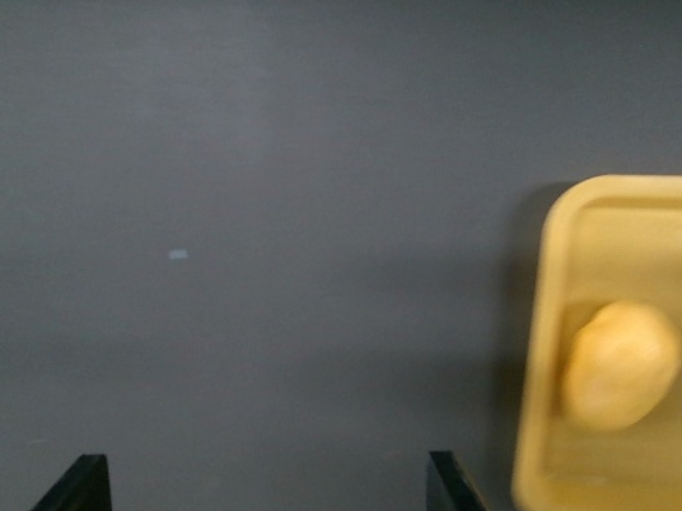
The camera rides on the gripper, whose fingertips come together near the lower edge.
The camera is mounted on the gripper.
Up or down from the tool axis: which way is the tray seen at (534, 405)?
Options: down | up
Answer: down
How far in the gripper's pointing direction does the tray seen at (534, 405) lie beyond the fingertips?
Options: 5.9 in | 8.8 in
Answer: 8.8 in
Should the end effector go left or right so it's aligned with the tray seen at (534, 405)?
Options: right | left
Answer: right
